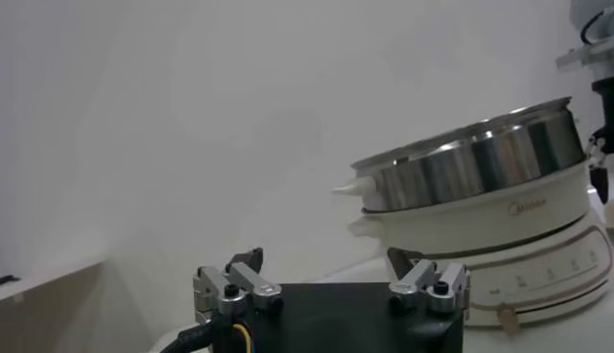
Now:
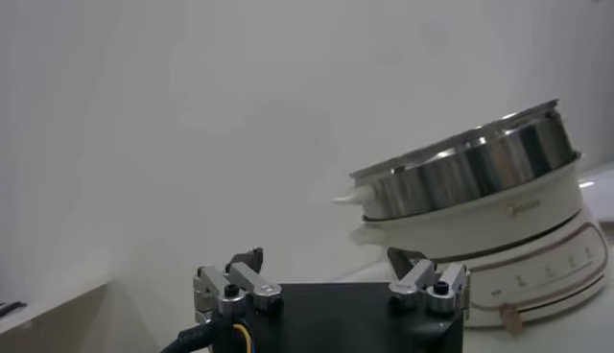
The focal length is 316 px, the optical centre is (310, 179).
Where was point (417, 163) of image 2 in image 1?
[421, 155]
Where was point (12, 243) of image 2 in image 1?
[9, 217]
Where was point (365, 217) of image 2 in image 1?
[364, 209]
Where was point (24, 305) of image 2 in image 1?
[16, 279]
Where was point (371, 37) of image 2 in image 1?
[382, 29]
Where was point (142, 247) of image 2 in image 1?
[138, 228]
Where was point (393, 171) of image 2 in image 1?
[396, 162]
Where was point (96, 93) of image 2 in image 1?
[99, 71]
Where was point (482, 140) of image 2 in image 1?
[488, 134]
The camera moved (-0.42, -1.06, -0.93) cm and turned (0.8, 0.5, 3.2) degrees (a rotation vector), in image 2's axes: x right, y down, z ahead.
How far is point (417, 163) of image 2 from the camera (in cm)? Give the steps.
Match in image 1: (421, 155)
Lens distortion: small
With the camera's turn undone = (421, 155) rotated by (-0.8, -0.5, -3.2) degrees = (416, 153)
Parallax in y = 153 − 163 = -10 px
Pixels from centre = 153 − 179 = -26 px
Depth = (focal length × move down − pixels from centre × move ahead) ÷ parallax = (316 × (-1.06) − (-26) × (-0.93)) ÷ (-10) = (-334.96 − 24.18) ÷ (-10) = -359.14 ÷ (-10) = 35.9 cm
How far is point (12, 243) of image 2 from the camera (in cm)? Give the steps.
Match in image 1: (9, 217)
Lens distortion: small
With the camera's turn undone = (9, 217) rotated by (-0.8, -0.5, -3.2) degrees = (6, 239)
Parallax in x = 6 − 12 = -6 px, too small to triangulate
Estimated depth ≈ 59.7 cm
